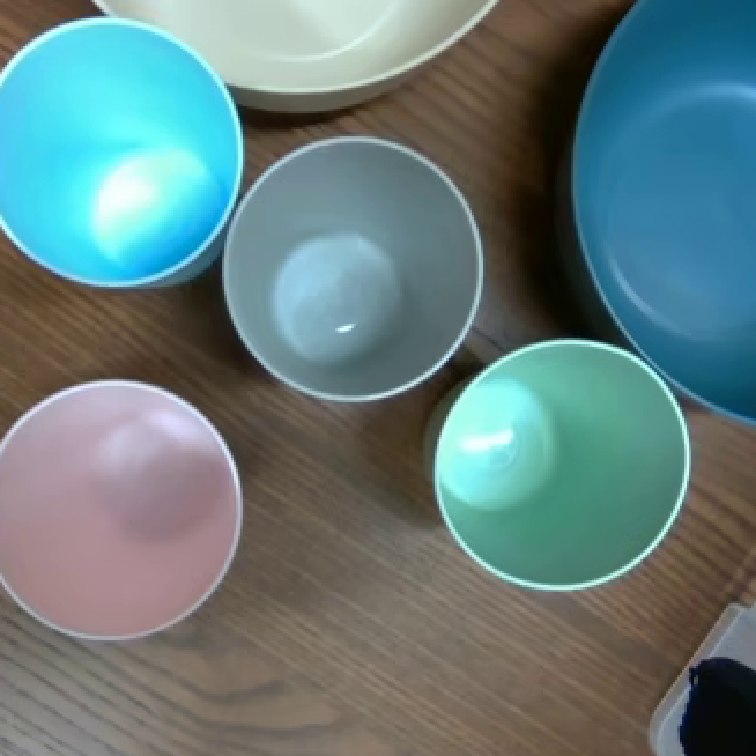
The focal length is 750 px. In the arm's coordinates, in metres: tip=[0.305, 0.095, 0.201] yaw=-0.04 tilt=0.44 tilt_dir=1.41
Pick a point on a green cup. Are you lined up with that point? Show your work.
Green cup: pixel (560, 442)
Going straight down, the gripper lands at: (296, 490)
Offset right in the picture: about 0.106 m
Offset up in the picture: about 0.020 m
Picture right, in the arm's axes = (cos(yaw), sin(yaw)) = (cos(-0.04), sin(-0.04)) = (0.999, -0.040)
Picture up, in the arm's axes = (-sin(yaw), cos(yaw)) = (0.040, 0.999)
Move = offset right * picture right + offset up * picture up = 0.106 * (0.999, -0.040) + 0.020 * (0.040, 0.999) = (0.107, 0.016) m
Goal = tip + move = (0.305, 0.095) + (0.107, 0.016) = (0.412, 0.111) m
Length of the move = sqrt(0.107^2 + 0.016^2) = 0.108 m
Lined up (within 0.02 m)? 0.108 >= 0.02, so no
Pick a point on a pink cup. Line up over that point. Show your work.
Pink cup: pixel (114, 505)
Going straight down, the gripper lands at: (296, 490)
Offset right in the picture: about -0.072 m
Offset up in the picture: about -0.005 m
Picture right, in the arm's axes = (cos(yaw), sin(yaw)) = (cos(-0.04), sin(-0.04)) = (0.999, -0.040)
Picture up, in the arm's axes = (-sin(yaw), cos(yaw)) = (0.040, 0.999)
Move = offset right * picture right + offset up * picture up = -0.072 * (0.999, -0.040) + (-0.005) * (0.040, 0.999) = (-0.072, -0.002) m
Goal = tip + move = (0.305, 0.095) + (-0.072, -0.002) = (0.233, 0.093) m
Length of the move = sqrt((-0.072)^2 + (-0.002)^2) = 0.072 m
Lined up before moving (within 0.02 m)? 0.072 >= 0.02, so no
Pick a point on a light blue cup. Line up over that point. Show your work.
Light blue cup: pixel (107, 135)
Going straight down, the gripper lands at: (296, 490)
Offset right in the picture: about -0.071 m
Offset up in the picture: about 0.133 m
Picture right, in the arm's axes = (cos(yaw), sin(yaw)) = (cos(-0.04), sin(-0.04)) = (0.999, -0.040)
Picture up, in the arm's axes = (-sin(yaw), cos(yaw)) = (0.040, 0.999)
Move = offset right * picture right + offset up * picture up = -0.071 * (0.999, -0.040) + 0.133 * (0.040, 0.999) = (-0.066, 0.136) m
Goal = tip + move = (0.305, 0.095) + (-0.066, 0.136) = (0.239, 0.231) m
Length of the move = sqrt((-0.066)^2 + 0.136^2) = 0.151 m
Lined up before moving (within 0.02 m)? 0.151 >= 0.02, so no
